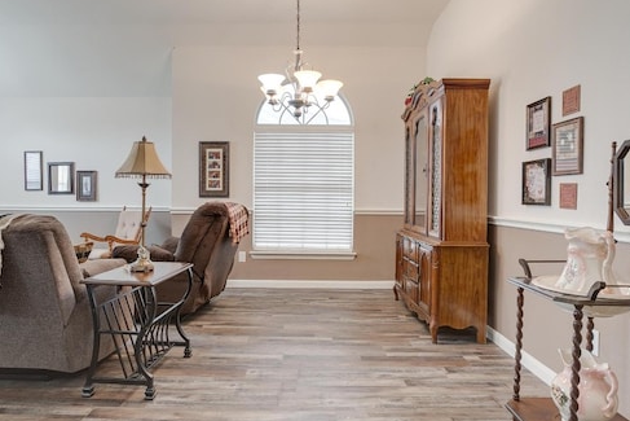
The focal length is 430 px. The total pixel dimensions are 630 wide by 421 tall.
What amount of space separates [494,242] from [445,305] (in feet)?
2.01

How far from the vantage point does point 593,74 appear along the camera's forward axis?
87.1 inches

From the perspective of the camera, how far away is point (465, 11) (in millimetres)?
3954

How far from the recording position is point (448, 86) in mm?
3213

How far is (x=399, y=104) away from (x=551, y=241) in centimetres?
300

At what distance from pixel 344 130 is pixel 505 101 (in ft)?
7.40

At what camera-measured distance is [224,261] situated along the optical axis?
422 cm

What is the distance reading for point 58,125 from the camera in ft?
20.1

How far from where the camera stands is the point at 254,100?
513 cm

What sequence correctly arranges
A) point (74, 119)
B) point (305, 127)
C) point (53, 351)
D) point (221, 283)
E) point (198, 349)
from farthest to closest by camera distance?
point (74, 119) > point (305, 127) > point (221, 283) > point (198, 349) > point (53, 351)

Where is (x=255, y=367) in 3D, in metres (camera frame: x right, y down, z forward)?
(-0.39, 1.02, 2.76)

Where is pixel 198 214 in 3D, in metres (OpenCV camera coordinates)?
(-0.98, 0.03, 3.54)

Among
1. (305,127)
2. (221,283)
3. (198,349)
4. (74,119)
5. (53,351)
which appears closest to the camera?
(53,351)

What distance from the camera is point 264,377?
2605 millimetres

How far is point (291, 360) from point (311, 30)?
3706mm

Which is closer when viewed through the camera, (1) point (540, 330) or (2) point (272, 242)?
(1) point (540, 330)

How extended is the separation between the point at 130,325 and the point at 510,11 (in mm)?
3532

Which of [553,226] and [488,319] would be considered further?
[488,319]

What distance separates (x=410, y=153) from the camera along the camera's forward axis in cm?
428

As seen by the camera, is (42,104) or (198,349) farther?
(42,104)

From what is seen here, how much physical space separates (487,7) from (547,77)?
1207 mm

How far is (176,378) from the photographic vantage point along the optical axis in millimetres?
2570

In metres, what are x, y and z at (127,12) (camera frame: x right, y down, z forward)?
(-2.07, -2.19, 4.65)
